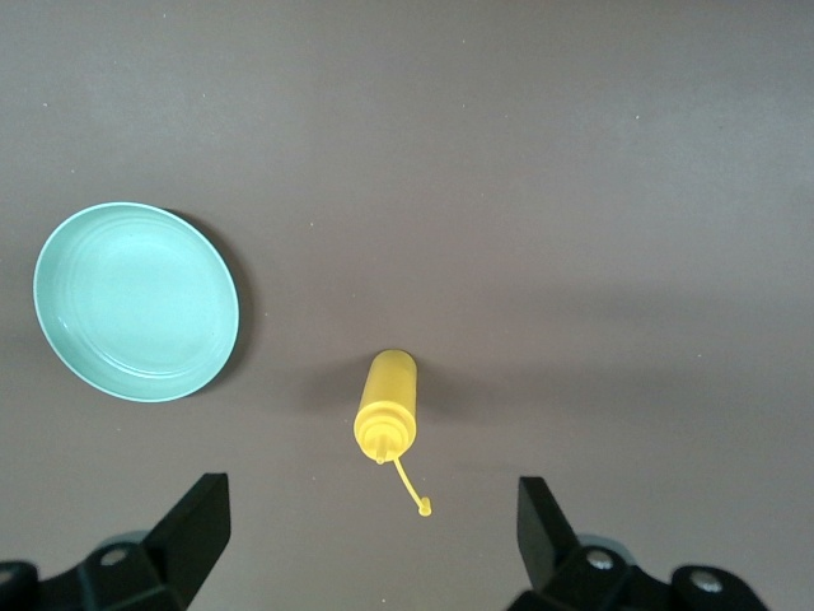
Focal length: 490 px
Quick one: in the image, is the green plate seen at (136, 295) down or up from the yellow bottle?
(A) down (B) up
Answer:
B
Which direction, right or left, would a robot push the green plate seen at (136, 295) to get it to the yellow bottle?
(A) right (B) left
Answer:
A
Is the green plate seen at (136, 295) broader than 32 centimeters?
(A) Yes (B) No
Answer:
B
